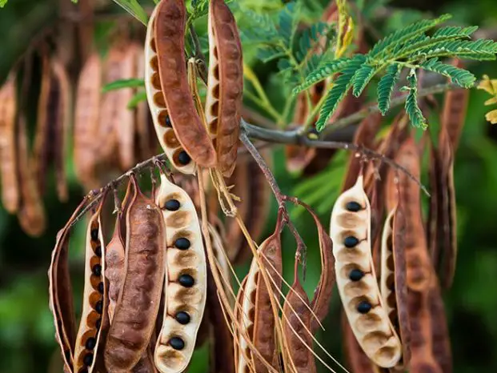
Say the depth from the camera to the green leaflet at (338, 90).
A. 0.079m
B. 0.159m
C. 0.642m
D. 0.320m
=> C.
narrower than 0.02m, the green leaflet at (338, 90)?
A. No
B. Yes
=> B.
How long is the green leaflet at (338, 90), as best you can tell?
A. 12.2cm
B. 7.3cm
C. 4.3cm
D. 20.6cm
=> C.
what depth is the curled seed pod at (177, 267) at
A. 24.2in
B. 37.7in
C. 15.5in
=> A.
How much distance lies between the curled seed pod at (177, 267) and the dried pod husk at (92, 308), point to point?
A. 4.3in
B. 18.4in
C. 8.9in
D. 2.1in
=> D.
